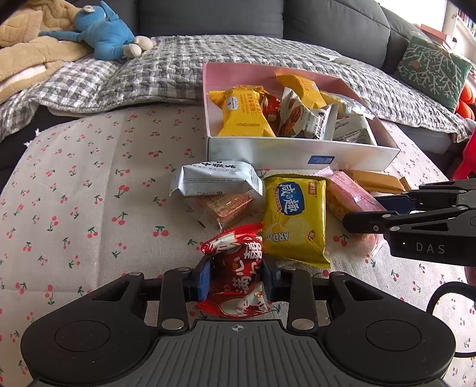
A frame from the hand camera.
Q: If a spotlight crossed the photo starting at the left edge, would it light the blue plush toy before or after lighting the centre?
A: before
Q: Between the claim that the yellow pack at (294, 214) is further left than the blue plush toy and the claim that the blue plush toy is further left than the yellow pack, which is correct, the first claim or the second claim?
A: the second claim
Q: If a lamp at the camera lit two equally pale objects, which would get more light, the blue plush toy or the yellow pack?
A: the yellow pack
